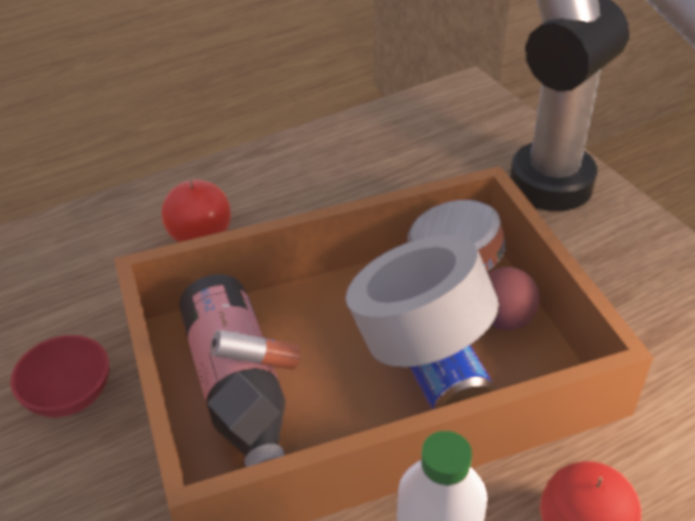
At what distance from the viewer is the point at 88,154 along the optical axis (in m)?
2.37

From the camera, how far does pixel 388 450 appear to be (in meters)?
0.63

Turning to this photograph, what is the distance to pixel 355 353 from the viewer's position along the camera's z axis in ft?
2.53

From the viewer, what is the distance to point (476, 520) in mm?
532

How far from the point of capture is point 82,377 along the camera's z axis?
2.475 feet

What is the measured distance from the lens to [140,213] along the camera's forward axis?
0.92 metres

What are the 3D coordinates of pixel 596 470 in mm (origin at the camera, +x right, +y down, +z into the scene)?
(177, 148, 613)

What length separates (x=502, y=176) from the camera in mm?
835

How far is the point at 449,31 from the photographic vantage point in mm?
2125

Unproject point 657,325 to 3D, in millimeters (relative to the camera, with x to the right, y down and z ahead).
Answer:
(286, 60, 793)

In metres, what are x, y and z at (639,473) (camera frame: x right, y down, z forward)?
(0.230, 0.167, 0.682)

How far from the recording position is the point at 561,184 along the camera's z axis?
0.89 metres
